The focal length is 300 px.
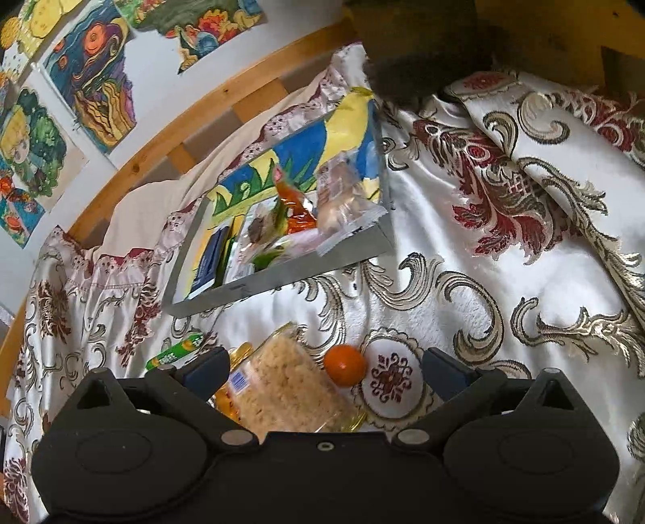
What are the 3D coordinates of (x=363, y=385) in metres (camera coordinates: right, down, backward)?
(0.027, 0.079, -0.210)

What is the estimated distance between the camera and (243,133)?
540mm

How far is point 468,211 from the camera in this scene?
237mm

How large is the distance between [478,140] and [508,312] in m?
0.141

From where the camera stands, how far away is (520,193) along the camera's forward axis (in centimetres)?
18.2

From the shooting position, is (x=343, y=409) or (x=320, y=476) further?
(x=343, y=409)

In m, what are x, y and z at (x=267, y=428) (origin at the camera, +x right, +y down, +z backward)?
(-0.045, 0.113, -0.205)

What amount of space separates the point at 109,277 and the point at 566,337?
2.411 feet

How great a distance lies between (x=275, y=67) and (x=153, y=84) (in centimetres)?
29.9

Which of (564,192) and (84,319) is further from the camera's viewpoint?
(84,319)

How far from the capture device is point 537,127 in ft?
0.474

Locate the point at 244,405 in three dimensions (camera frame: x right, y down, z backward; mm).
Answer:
(-67, 103, -223)

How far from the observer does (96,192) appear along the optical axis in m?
0.638

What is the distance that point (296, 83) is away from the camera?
54.2 centimetres

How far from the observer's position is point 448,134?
22.8 centimetres

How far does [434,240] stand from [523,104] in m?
0.136

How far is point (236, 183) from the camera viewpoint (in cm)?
49.5

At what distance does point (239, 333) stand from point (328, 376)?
0.119 metres

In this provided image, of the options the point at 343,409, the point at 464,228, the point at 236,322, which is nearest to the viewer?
the point at 343,409

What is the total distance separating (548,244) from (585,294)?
5.9 centimetres

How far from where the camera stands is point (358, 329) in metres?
0.237

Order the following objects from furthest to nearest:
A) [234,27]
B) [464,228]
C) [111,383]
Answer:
[234,27] > [464,228] > [111,383]

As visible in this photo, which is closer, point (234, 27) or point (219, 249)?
point (219, 249)
